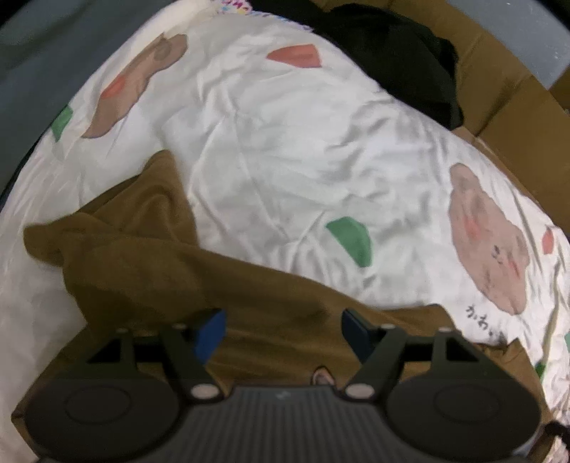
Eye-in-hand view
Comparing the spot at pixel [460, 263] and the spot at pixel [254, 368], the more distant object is the spot at pixel [460, 263].
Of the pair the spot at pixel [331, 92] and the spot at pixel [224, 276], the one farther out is the spot at pixel [331, 92].
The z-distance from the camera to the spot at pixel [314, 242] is 9.5 inches.
